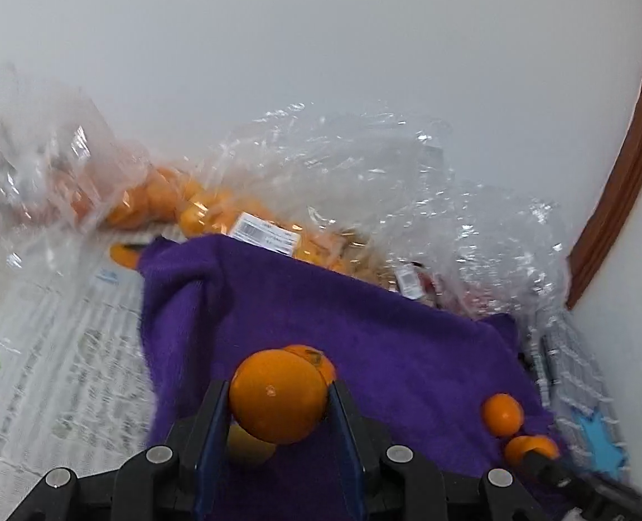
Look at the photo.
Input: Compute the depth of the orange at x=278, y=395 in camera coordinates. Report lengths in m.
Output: Around 0.100 m.
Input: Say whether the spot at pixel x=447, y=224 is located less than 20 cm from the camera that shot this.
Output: No
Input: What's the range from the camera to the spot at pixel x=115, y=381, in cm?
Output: 14.8 cm from the camera.
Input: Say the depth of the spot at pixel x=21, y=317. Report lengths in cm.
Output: About 14.2 cm.
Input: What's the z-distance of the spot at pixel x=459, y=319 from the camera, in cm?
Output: It's roughly 33.2 cm from the lens.
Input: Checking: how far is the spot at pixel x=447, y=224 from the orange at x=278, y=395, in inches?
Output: ~13.5 in
